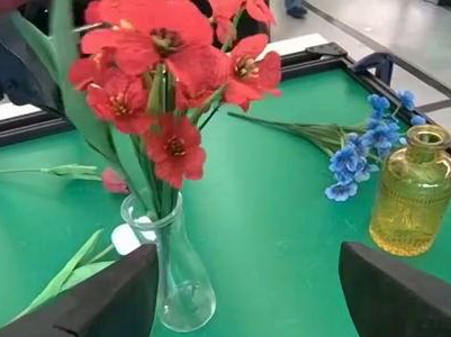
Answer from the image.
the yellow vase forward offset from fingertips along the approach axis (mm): 216
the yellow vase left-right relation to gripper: right
